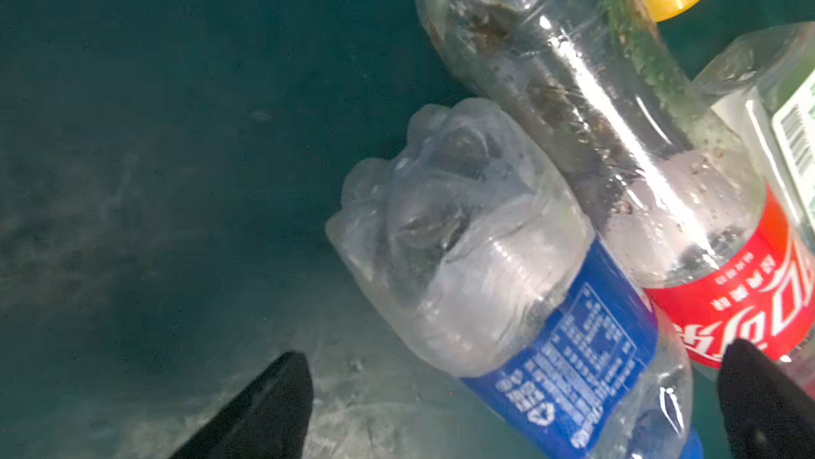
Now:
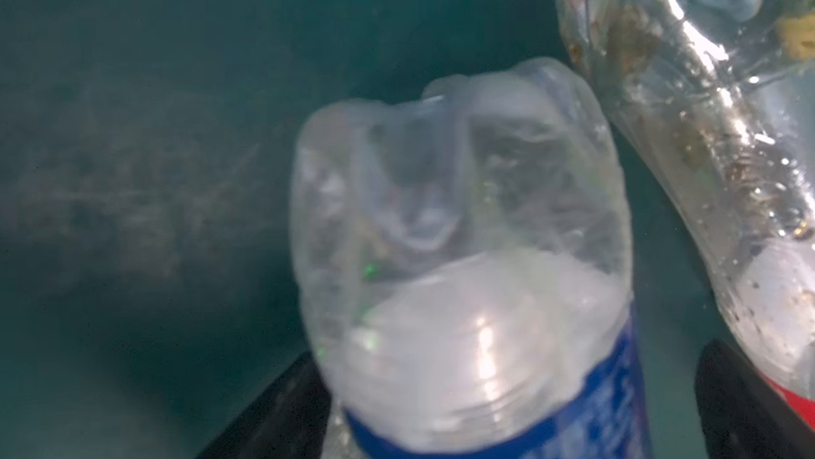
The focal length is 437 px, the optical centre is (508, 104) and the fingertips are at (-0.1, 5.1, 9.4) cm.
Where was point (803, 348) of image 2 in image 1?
[642, 251]
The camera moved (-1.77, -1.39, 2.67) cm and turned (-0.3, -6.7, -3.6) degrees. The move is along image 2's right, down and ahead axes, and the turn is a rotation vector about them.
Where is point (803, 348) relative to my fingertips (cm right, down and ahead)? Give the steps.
In image 1: (642, 251)
Lens distortion: small
With the camera's turn undone = (642, 251) rotated by (0.3, 6.7, 3.6) degrees = (690, 265)
Parallax in x = 690 - 803 = -113 px
Pixels from centre = 690 - 508 = 182 px
Depth = (focal length * move right - pixels from centre * move ahead) / parallax = (437 * (-1.77) - 182 * 2.67) / (-113) = (-773.49 - 485.94) / (-113) = -1259.43 / (-113) = 11.1 cm
Right of the camera: about 7.5 cm
Down from the camera: about 5.7 cm
Offset = (right, down, depth) - fingertips = (7.5, 5.7, 11.1) - (-0.1, 5.1, 9.4) = (7.6, 0.6, 1.7) cm
Between the fingers? no
